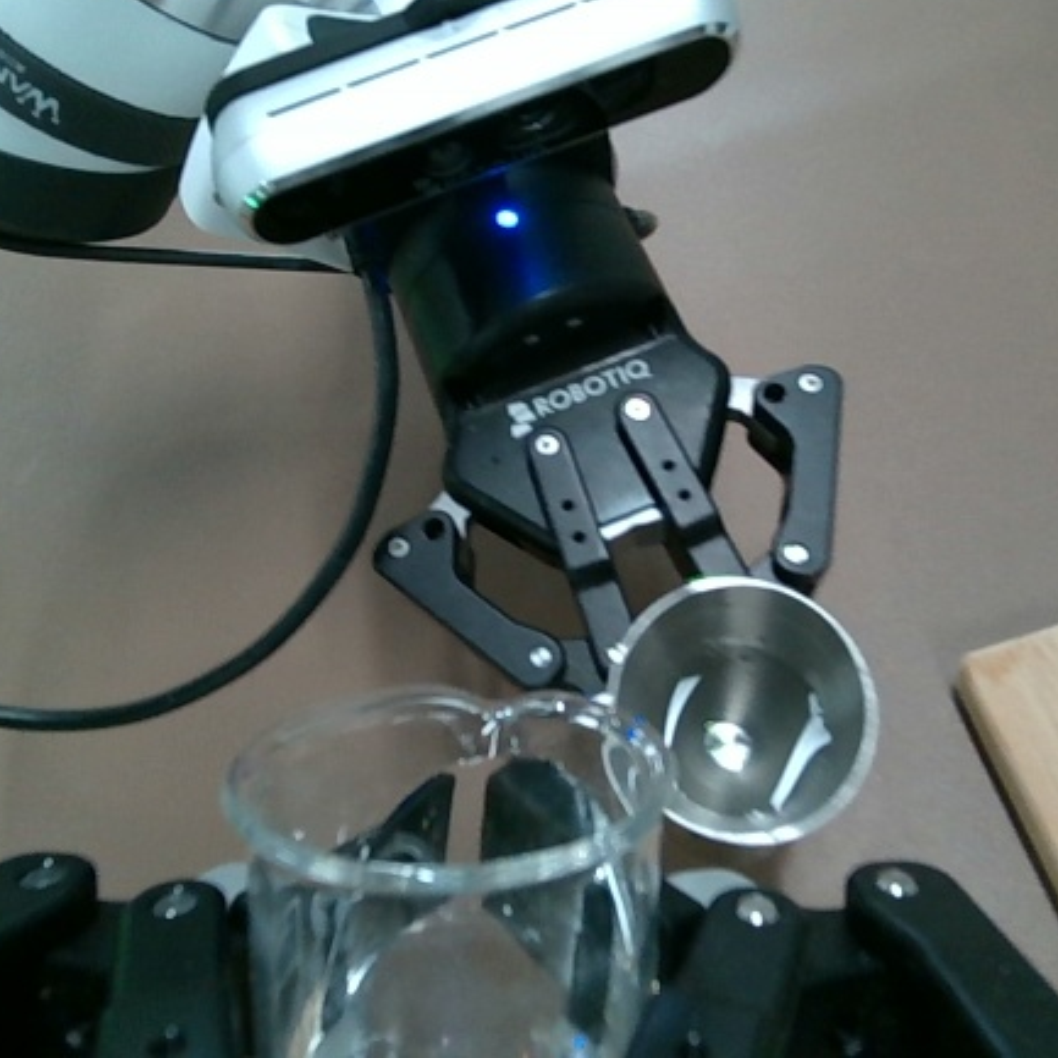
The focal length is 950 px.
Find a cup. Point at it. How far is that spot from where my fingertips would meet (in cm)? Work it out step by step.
Where the fingertips would meet: at (494, 820), depth ≈ 16.4 cm
Cup: at (455, 844), depth ≈ 13.6 cm
Ahead = object depth − fingertip depth = 13.6 − 16.4 = -2.8 cm
Right of the fingertips ≈ -0.4 cm
Down from the fingertips ≈ -0.7 cm
Distance = √(ahead² + right² + down²) = √((-2.8)² + (-0.4)² + (-0.7)²) = 2.9 cm
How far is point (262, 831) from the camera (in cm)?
10.5
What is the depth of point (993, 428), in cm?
34.6
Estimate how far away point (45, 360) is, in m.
0.508
